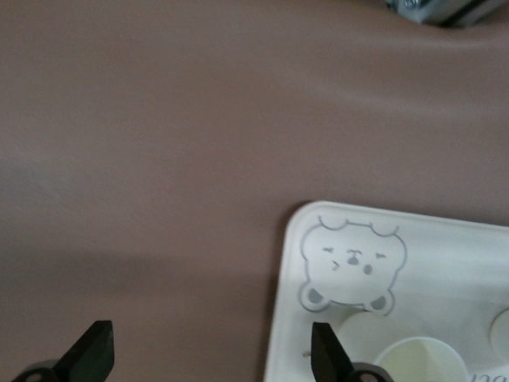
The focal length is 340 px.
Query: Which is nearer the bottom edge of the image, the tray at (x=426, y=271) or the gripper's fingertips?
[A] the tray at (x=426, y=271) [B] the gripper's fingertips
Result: B
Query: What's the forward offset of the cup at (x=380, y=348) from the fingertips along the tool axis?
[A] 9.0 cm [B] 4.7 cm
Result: A
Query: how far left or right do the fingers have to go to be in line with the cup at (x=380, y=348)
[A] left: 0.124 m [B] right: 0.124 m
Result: B
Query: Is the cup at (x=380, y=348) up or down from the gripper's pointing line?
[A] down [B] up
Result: A
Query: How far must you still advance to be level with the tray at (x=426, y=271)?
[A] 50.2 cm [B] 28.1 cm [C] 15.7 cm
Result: C
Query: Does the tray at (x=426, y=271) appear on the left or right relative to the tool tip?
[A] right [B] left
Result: A
